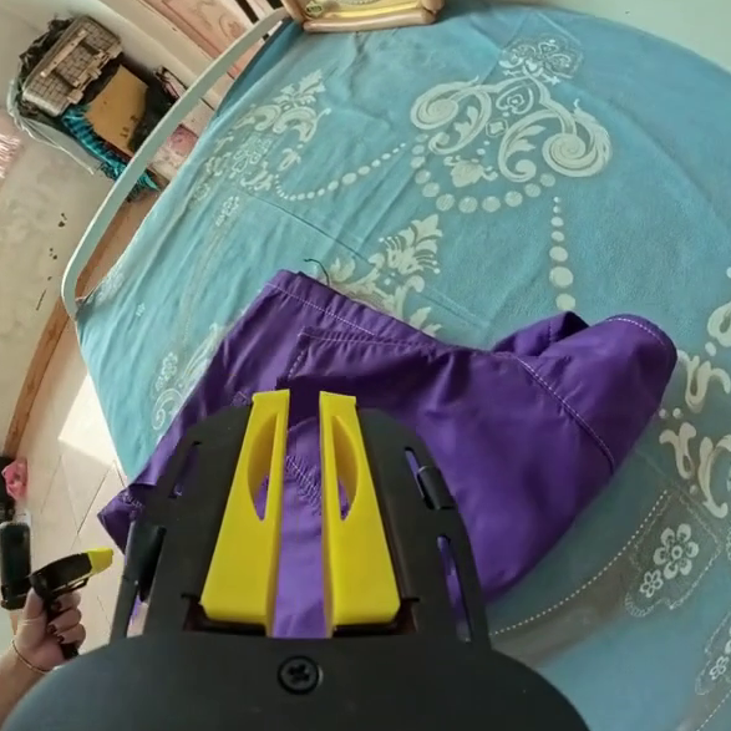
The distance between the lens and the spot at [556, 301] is 29 cm.
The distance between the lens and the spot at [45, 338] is 234 cm.
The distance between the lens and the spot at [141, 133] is 162 cm.
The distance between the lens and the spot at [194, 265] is 53 cm.
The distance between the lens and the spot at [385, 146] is 43 cm.
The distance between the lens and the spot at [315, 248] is 42 cm.
